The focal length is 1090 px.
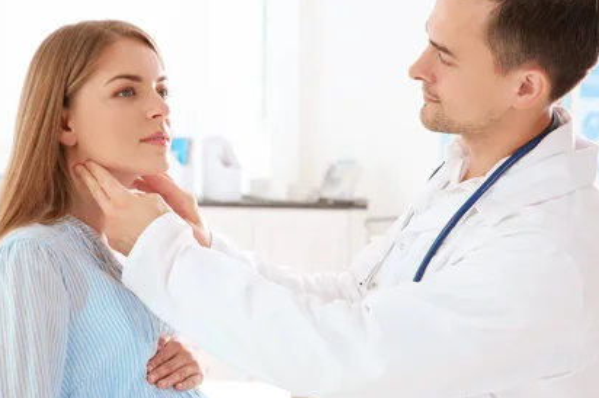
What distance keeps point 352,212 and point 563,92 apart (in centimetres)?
314

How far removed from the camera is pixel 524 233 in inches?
63.4

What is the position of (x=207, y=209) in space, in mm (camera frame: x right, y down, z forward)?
(-422, 50, 4993)

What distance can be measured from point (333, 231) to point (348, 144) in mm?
652

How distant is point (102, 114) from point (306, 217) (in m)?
3.25

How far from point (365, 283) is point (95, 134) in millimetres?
565

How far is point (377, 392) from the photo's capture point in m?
1.59

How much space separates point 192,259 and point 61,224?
22 cm

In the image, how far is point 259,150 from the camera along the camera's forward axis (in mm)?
5790

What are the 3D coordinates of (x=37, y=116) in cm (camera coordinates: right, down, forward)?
(-41, -13, 170)

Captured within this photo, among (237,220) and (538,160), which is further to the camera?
(237,220)

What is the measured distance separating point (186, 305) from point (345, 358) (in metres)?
0.25

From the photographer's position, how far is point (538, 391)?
5.40 feet

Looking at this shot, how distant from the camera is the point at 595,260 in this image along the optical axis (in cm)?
161

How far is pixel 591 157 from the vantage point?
171 centimetres

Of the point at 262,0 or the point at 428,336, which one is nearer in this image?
the point at 428,336

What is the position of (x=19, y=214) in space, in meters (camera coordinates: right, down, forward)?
(-0.43, 0.02, 1.69)

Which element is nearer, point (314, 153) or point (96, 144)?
point (96, 144)

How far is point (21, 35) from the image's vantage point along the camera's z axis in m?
5.37

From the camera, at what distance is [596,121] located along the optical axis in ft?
12.5

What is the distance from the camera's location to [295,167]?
18.0 feet
